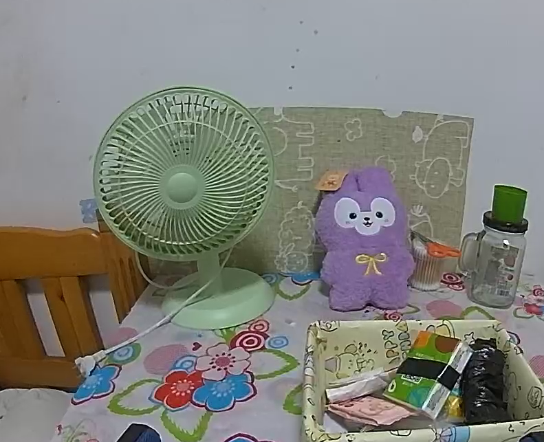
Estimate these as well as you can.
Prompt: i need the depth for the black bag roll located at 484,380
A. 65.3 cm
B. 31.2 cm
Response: B

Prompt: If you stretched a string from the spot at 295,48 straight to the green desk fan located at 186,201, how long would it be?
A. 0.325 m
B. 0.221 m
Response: A

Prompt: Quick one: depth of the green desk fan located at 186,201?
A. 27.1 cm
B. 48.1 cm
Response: B

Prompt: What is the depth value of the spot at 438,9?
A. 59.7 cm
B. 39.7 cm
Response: A

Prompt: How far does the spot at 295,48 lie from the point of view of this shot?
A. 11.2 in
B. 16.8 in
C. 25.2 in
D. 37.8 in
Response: C

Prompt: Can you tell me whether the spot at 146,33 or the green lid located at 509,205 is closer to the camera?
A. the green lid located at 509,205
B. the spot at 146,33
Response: A

